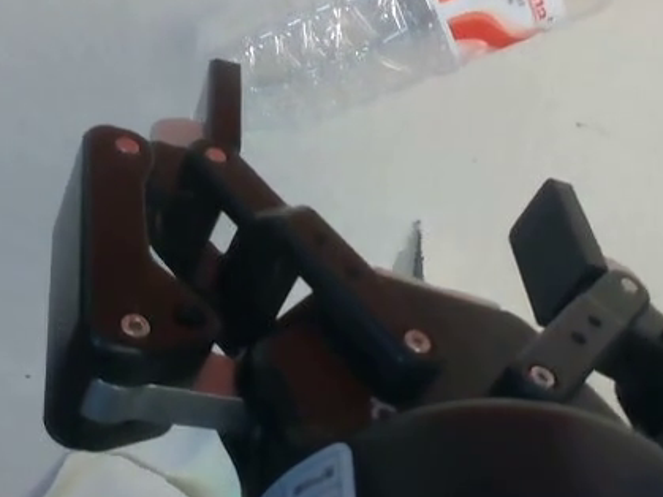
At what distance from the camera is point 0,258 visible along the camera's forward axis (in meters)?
0.57

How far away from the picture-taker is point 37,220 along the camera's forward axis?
54.7cm

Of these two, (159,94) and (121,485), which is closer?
(159,94)

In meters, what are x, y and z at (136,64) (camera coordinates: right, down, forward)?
(-0.097, -0.092, 0.481)

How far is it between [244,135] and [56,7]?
115 mm

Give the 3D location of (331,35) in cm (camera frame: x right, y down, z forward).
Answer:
(0.0, -10.3, 47.2)

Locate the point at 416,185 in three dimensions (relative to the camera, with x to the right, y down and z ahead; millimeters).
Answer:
(48, -35, 543)

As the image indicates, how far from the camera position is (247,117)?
0.51 m

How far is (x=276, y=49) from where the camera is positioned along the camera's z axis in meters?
0.48

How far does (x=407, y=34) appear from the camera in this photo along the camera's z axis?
0.41 m

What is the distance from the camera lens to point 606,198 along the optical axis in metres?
0.56

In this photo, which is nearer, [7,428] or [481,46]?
[481,46]

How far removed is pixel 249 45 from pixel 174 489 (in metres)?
0.36

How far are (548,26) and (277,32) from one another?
0.433 ft

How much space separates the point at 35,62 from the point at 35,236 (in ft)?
0.39

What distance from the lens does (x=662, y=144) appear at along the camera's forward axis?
53.2cm

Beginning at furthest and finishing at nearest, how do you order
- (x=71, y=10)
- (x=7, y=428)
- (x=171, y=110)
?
1. (x=7, y=428)
2. (x=171, y=110)
3. (x=71, y=10)

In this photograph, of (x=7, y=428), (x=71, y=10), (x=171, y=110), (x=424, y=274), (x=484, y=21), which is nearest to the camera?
(x=484, y=21)

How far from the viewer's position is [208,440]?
671 millimetres

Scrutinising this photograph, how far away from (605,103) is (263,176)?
183mm

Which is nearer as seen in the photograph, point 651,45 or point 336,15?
point 336,15

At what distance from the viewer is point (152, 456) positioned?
699 millimetres

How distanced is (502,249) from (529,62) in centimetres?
12.7
